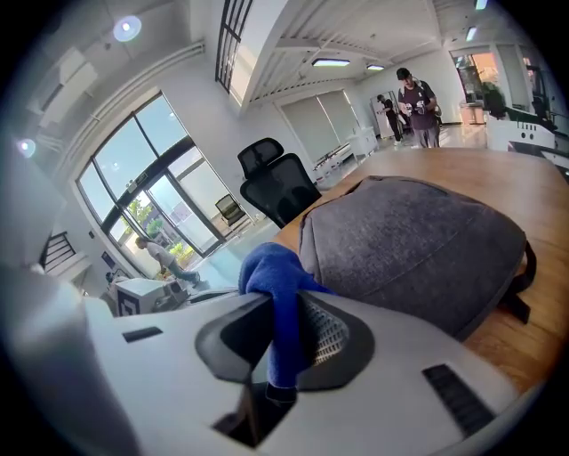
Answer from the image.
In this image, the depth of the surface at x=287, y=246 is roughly 0.48 m.
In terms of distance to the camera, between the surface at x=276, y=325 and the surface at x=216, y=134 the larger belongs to the surface at x=216, y=134.
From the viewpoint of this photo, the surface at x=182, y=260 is 3.07 m away.
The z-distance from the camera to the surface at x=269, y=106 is 2.97 m.
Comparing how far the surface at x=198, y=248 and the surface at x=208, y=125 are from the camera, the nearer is the surface at x=208, y=125.
